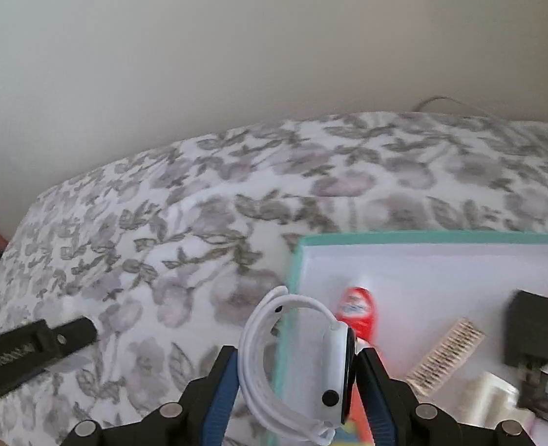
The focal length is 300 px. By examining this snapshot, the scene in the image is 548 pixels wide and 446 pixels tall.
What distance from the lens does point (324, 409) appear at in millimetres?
85

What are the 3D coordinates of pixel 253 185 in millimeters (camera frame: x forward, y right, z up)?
(370, -25, 47)

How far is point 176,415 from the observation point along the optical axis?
0.228 feet

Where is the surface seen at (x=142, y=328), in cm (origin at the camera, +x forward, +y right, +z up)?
(28.6, -14.3, -10.7)

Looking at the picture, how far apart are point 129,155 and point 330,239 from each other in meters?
0.529

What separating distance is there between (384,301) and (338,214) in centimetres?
10.4

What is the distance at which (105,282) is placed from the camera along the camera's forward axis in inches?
13.21

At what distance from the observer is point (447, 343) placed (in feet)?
0.576

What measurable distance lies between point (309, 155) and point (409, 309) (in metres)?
0.233

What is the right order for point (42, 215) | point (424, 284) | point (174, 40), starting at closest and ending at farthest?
point (424, 284) < point (174, 40) < point (42, 215)

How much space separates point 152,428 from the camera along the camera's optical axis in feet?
0.207

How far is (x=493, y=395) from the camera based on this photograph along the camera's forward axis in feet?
0.427

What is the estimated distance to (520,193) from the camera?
0.835ft

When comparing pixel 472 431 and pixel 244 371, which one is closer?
pixel 472 431

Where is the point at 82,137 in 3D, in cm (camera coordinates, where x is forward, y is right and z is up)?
(58.0, -44.1, 21.6)

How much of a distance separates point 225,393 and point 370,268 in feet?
0.623

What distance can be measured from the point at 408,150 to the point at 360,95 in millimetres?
144

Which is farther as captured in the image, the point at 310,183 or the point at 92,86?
the point at 92,86

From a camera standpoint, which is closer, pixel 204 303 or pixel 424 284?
pixel 424 284

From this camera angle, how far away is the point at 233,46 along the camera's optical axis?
1.339 ft

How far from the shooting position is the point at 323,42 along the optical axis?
381 millimetres

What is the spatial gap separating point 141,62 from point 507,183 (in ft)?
1.887

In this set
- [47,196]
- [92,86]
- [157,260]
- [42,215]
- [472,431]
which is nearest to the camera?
[472,431]
